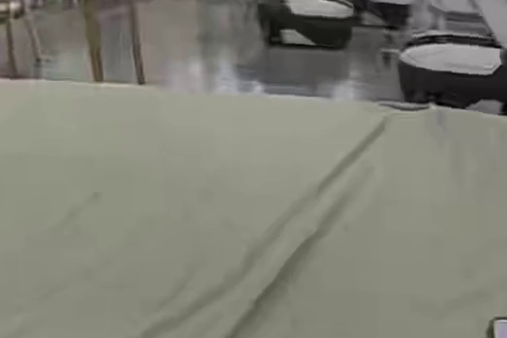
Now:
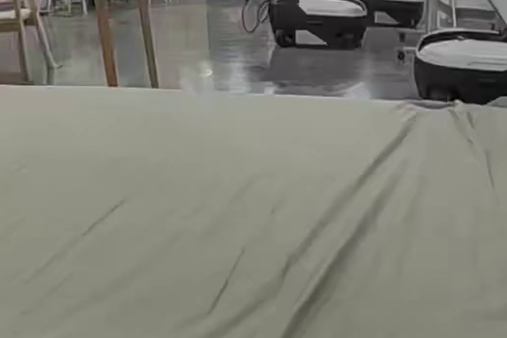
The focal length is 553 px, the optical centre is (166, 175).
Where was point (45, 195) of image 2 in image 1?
[24, 186]
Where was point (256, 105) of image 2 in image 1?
[236, 103]
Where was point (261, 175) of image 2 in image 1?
[232, 171]
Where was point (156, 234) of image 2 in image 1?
[128, 225]
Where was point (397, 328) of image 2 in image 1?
[350, 318]
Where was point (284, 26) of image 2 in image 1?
[272, 25]
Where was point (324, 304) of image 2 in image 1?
[282, 293]
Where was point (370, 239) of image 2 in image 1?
[332, 234]
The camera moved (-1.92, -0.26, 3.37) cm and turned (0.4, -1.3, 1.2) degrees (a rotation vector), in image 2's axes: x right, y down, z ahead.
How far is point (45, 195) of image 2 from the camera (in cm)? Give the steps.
Same point in image 1: (24, 186)
Lens distortion: small
Without the rotation = (24, 186) rotated by (-0.4, 1.3, -1.2) degrees = (38, 193)
Shift in x = 38 - 45 = -7 px, too small to triangulate
Depth by eye ≈ 79.6 cm
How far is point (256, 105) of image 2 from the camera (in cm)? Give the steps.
Same point in image 1: (236, 103)
Lens distortion: small
Without the rotation = (236, 103) rotated by (-0.4, 1.3, -1.2) degrees = (247, 105)
Shift in x = 247 - 256 = -9 px, too small to triangulate
Depth by eye ≈ 116.7 cm
